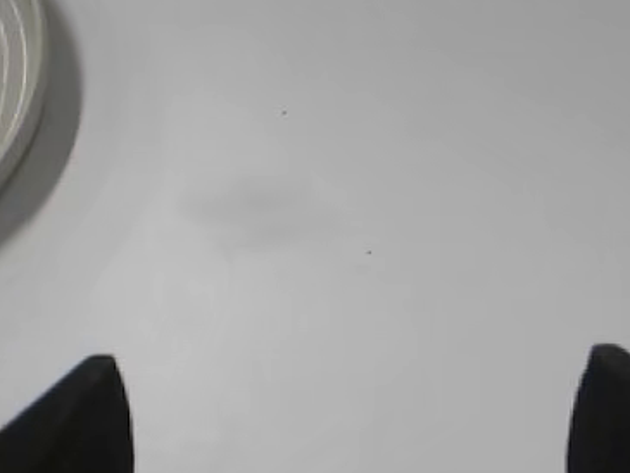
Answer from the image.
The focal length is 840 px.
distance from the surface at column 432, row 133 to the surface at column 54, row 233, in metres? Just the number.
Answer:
0.174
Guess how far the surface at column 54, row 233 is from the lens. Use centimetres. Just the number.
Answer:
38.3
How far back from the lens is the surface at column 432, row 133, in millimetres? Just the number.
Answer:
380
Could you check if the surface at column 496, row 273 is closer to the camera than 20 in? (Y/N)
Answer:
Y
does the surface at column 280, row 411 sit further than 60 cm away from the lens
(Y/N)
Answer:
N
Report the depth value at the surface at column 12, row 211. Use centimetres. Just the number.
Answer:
38.8
